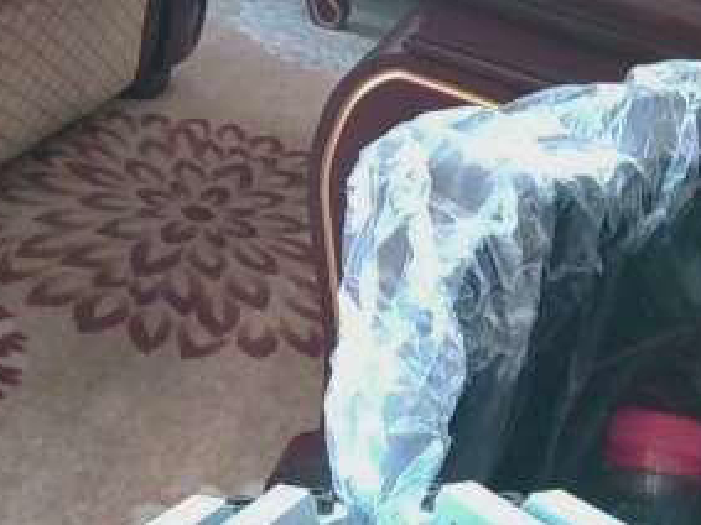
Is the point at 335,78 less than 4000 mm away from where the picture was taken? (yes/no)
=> Yes
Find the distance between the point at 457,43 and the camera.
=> Estimated at 603 mm.
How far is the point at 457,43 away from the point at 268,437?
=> About 449 mm.
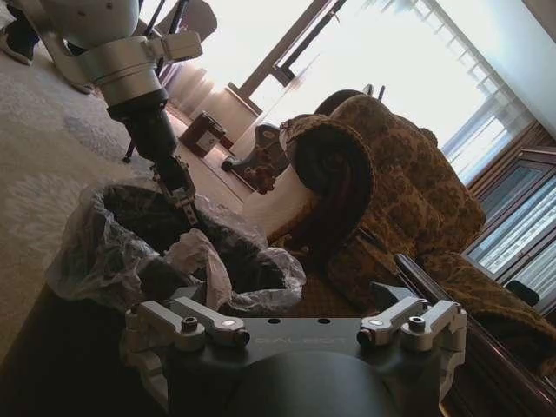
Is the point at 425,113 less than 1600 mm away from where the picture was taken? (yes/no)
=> No
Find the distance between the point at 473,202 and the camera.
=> Estimated at 1702 mm.
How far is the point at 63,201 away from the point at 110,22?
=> About 714 mm.
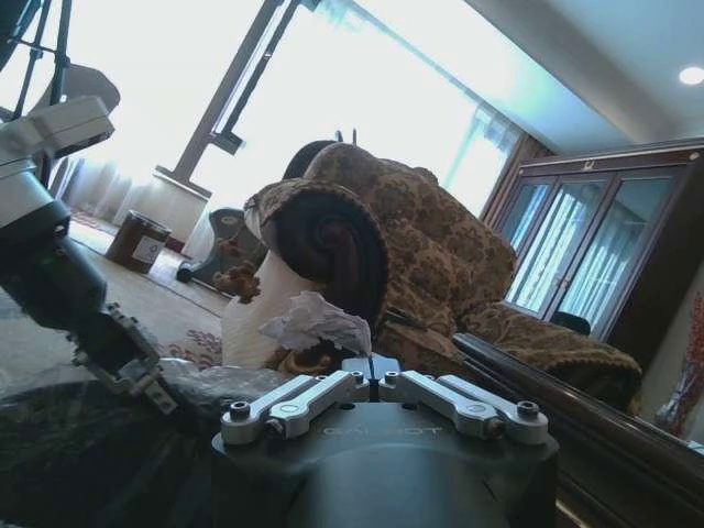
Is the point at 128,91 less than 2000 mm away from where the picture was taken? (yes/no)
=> No
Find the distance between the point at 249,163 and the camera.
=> Estimated at 3328 mm.
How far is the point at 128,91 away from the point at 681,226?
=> About 3684 mm.
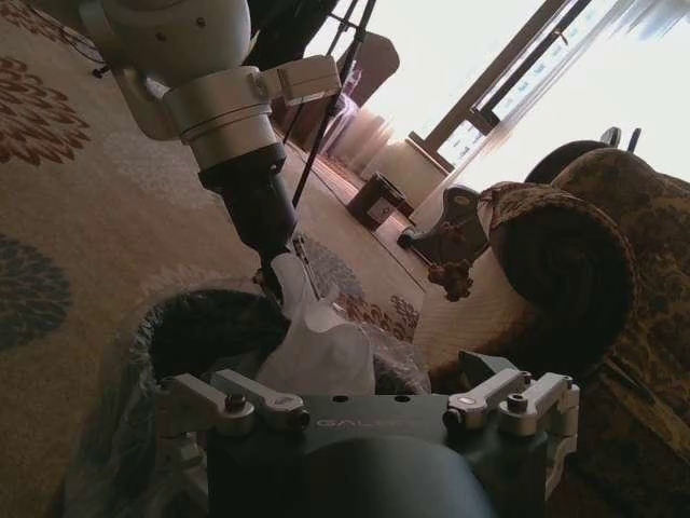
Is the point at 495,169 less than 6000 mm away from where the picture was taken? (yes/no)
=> Yes
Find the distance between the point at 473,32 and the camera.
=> Estimated at 3108 mm.
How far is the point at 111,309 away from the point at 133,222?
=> About 298 mm.
